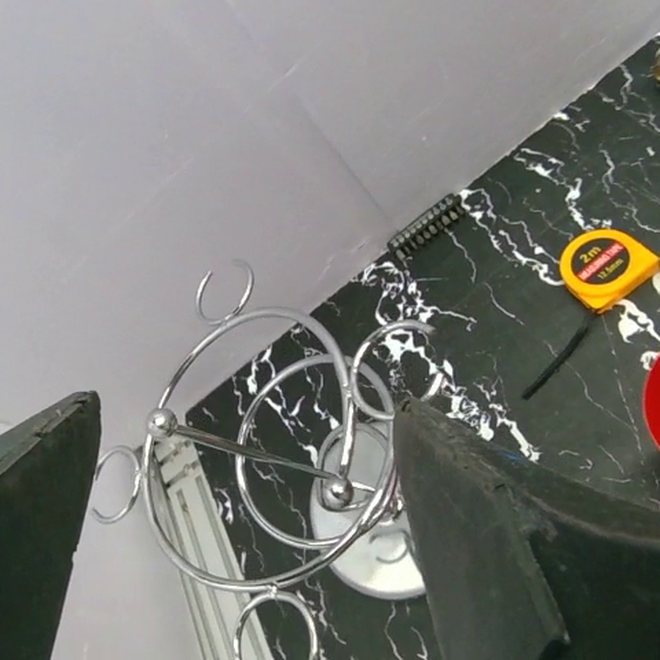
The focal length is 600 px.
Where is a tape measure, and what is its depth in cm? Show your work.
Pixel: (609, 264)
Endpoints: (569, 290), (635, 241)
Size in pixels = √((635 - 569)² + (290 - 241)²) = 82 px
Real size ≈ 5.9 cm
Depth = focal length × real size / size in pixels = 600 × 5.9 / 82 = 43.2 cm
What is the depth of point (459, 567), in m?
0.103
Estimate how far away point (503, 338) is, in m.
0.495
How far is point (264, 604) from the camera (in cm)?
53.5
